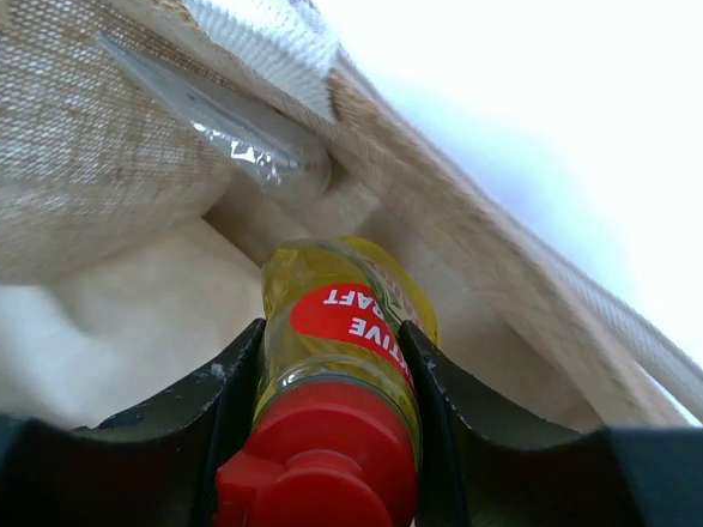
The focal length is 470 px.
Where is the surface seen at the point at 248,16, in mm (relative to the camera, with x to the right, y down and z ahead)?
(-20, -48, 90)

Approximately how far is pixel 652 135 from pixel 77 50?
344 millimetres

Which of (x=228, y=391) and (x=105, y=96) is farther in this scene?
(x=105, y=96)

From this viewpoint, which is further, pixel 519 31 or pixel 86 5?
pixel 519 31

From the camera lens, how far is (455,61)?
0.326 meters

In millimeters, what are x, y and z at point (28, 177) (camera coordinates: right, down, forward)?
(-107, -28, 153)

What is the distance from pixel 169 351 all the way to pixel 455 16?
285 millimetres

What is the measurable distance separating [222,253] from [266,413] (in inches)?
9.26

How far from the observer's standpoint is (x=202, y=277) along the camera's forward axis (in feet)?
0.901

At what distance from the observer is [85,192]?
17.7 centimetres

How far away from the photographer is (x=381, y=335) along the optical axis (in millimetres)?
107

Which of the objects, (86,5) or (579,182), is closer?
(86,5)

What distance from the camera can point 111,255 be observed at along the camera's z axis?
22.7cm

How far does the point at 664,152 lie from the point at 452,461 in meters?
0.370

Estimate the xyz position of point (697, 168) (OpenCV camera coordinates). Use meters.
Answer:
(0.239, -0.066, 0.323)

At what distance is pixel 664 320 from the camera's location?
1.096ft

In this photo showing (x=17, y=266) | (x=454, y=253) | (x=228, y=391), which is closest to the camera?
(x=228, y=391)

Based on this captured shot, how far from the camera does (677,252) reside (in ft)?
1.080

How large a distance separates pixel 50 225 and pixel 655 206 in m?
0.361

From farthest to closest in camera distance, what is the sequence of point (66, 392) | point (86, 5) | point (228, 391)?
point (66, 392) → point (86, 5) → point (228, 391)

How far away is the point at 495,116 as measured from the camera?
0.328 metres

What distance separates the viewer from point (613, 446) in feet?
0.110

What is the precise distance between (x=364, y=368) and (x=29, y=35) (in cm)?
13.8
